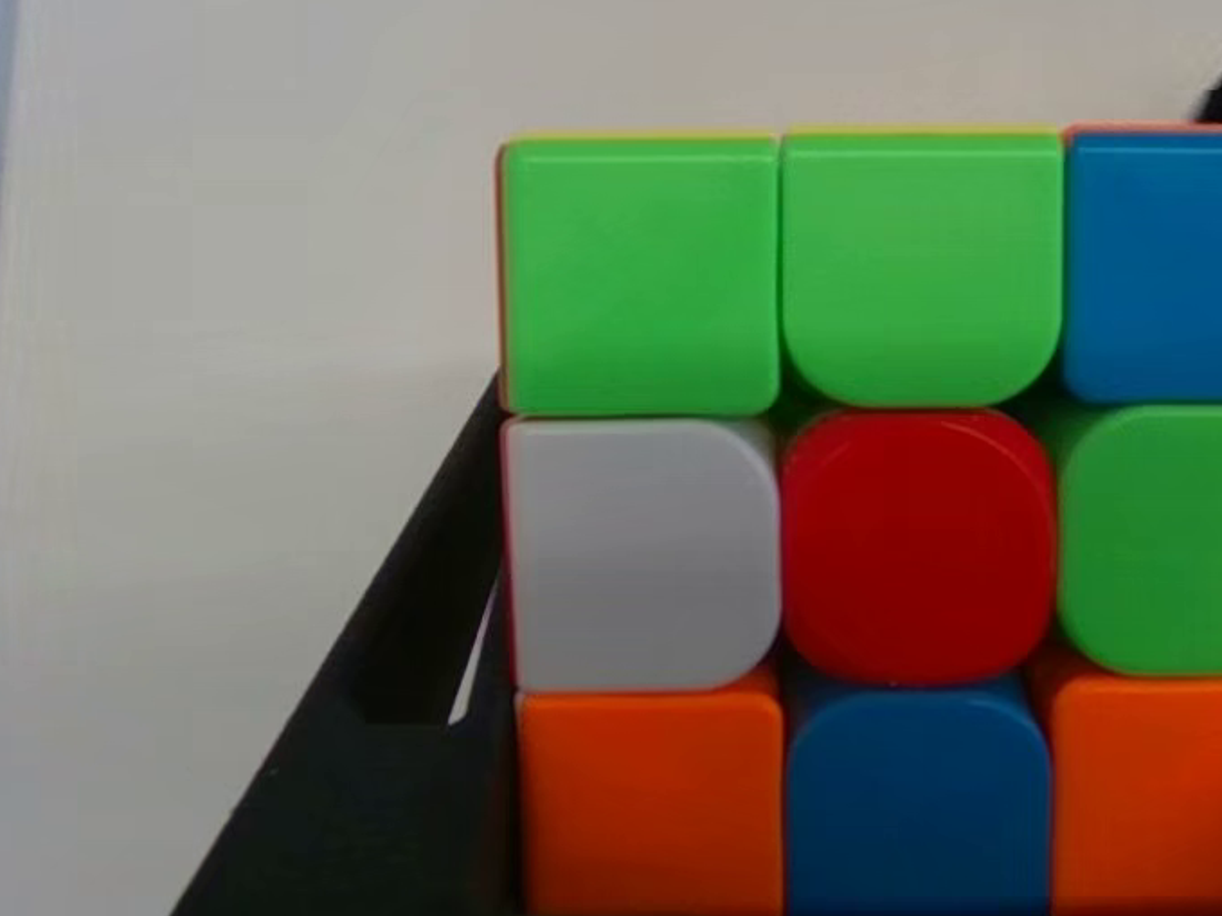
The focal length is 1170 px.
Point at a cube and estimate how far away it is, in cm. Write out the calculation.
Location: (636, 215)
Edge pixels: (637, 138), (640, 415)
Apparent size = √((640 - 637)² + (415 - 138)²) = 277 px
True size ≈ 1.9 cm
Depth = focal length · true size / apparent size = 1170 · 1.9 / 277 = 8.0 cm
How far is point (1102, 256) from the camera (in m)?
0.079
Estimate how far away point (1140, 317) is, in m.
0.079
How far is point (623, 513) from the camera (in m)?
0.081
